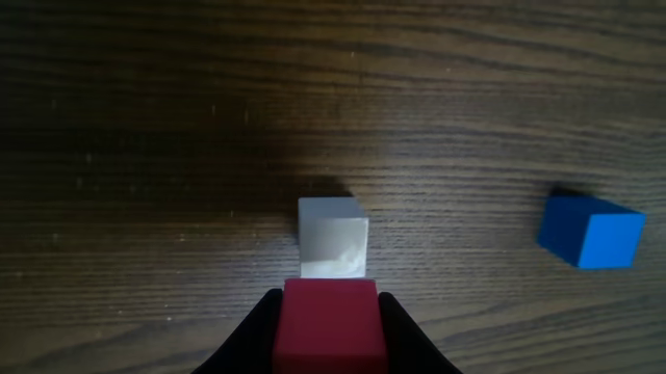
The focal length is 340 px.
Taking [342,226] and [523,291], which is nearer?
[342,226]

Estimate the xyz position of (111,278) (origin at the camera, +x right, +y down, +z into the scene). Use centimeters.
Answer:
(-9.7, 4.1, 15.0)

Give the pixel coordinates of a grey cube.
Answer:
(333,238)

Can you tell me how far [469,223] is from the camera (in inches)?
6.43

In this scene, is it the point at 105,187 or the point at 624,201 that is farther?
the point at 624,201

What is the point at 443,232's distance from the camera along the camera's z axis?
0.535 feet

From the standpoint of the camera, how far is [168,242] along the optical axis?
149mm

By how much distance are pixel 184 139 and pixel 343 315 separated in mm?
98

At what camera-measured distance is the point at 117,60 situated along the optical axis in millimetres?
127

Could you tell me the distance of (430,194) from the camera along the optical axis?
0.514 ft

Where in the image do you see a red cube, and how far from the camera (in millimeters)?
[328, 331], 77 millimeters

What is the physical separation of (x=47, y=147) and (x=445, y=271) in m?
0.18

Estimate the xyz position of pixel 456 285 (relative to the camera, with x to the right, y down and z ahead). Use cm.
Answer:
(6.6, 5.0, 17.2)

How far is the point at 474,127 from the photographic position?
15.0 centimetres

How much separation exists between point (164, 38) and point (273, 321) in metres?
0.11

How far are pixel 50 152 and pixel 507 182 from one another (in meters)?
0.20

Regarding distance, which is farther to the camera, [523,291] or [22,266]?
[523,291]

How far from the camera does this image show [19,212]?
13.8 cm

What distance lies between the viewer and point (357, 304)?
3.32 inches
